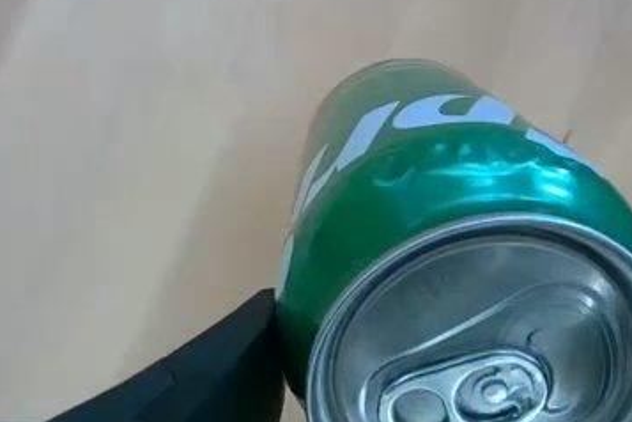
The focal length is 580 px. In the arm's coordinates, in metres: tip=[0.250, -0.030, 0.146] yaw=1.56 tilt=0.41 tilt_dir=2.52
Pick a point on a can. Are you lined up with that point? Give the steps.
Can: at (478, 328)
Going straight down, the gripper lands at: (437, 313)
Gap right in the image ≈ -0.003 m
Gap up in the image ≈ 0.004 m
Image right, in the arm's axes = (cos(yaw), sin(yaw)) = (cos(1.56), sin(1.56)) = (0.011, 1.000)
Image up, in the arm's axes = (-sin(yaw), cos(yaw)) = (-1.000, 0.011)
Move = gap right * image right + gap up * image up = -0.003 * (0.011, 1.000) + 0.004 * (-1.000, 0.011) = (-0.004, -0.003) m
New position = tip + move = (0.250, -0.030) + (-0.004, -0.003) = (0.246, -0.033) m
Distance to move = sqrt((-0.004)^2 + (-0.003)^2) = 0.005 m
Lined up (within 0.02 m)? 0.005 < 0.02, so yes
